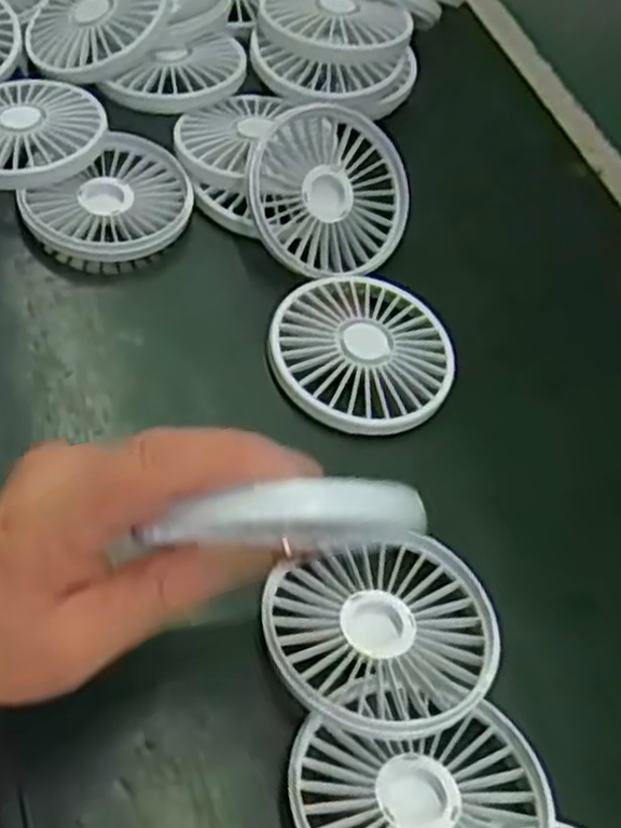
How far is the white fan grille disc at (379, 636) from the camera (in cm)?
33.2
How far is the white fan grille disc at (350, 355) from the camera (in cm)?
41.5
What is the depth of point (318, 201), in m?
0.447
